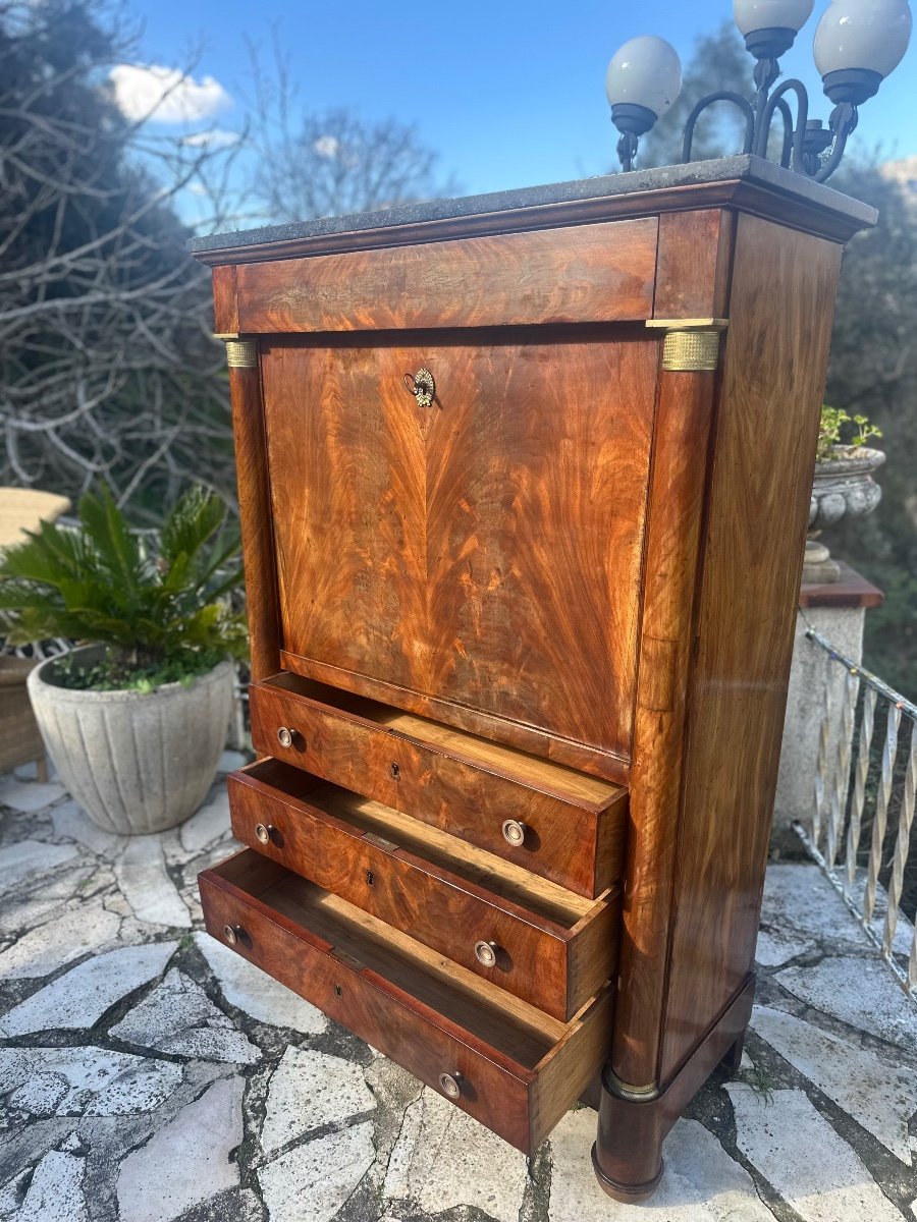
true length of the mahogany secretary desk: 1.45 m
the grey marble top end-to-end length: 0.88 m
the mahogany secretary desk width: 0.82 m
